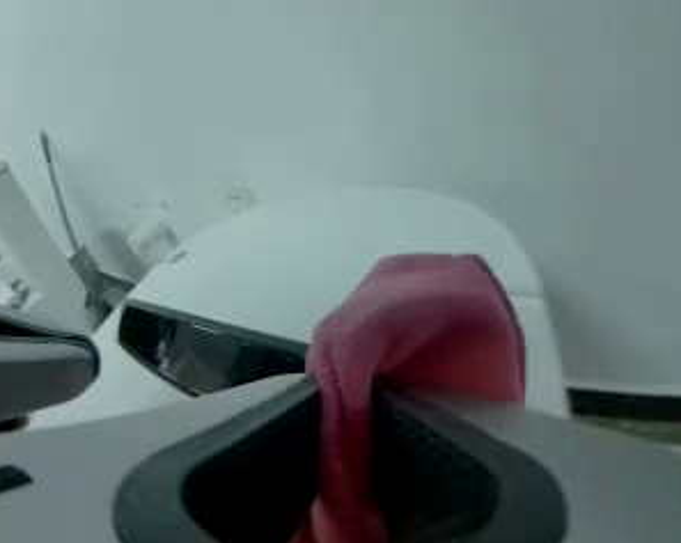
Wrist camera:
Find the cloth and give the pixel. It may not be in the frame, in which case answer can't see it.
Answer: column 406, row 337
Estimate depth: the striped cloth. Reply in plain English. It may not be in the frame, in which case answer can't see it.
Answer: can't see it
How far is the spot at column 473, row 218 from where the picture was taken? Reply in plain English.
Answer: Measured from the camera, the spot at column 473, row 218 is 25.2 centimeters away.
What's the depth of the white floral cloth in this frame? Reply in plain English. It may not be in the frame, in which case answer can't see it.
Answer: can't see it
